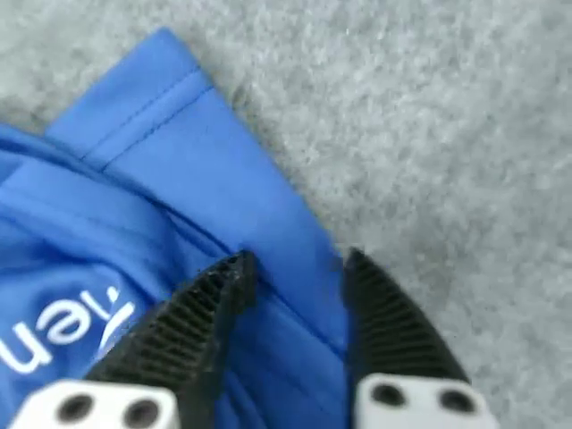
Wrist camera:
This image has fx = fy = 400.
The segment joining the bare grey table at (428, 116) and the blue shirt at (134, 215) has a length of 3.7 inches.
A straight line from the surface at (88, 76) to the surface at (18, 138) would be 1.1 inches long.
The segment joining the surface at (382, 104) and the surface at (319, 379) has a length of 3.7 inches.
